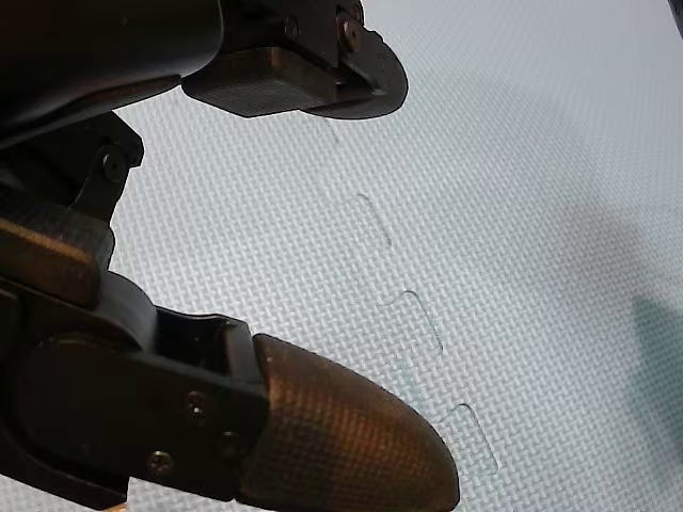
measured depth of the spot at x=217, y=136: 36 cm
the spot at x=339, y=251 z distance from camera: 33 cm
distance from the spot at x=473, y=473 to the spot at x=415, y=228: 12 cm
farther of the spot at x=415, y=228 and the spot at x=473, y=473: the spot at x=415, y=228
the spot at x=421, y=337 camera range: 30 cm
